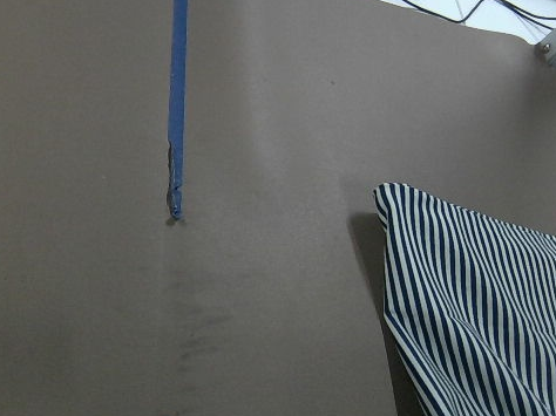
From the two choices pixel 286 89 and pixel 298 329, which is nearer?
pixel 298 329

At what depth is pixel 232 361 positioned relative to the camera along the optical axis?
0.938ft

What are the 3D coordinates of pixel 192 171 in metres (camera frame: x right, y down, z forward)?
(-0.052, -0.022, 0.332)

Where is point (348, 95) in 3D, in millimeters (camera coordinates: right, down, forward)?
(54, -86, 420)

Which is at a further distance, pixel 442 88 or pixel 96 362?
pixel 442 88

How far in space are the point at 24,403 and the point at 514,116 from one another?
1.451 ft

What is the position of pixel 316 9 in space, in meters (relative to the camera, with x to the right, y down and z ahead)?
(0.032, -0.166, 0.455)

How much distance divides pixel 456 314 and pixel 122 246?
211 millimetres

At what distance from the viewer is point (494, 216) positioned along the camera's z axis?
16.69 inches

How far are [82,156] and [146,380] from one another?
0.427 ft

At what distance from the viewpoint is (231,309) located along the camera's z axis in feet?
0.98

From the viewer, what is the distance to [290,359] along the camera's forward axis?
29.9 centimetres

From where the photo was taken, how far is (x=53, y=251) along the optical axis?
10.83 inches

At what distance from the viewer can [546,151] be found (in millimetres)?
486

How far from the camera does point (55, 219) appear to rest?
28.3cm

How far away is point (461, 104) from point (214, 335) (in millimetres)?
305

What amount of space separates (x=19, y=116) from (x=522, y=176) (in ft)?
1.25

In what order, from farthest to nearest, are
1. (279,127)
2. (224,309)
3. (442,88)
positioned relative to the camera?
(442,88) > (279,127) > (224,309)

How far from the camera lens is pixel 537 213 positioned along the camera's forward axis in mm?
443

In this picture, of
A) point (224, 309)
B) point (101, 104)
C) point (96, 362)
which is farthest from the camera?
point (101, 104)

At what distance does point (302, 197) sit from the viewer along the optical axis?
356mm

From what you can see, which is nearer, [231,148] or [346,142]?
[231,148]

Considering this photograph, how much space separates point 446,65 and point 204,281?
0.32m
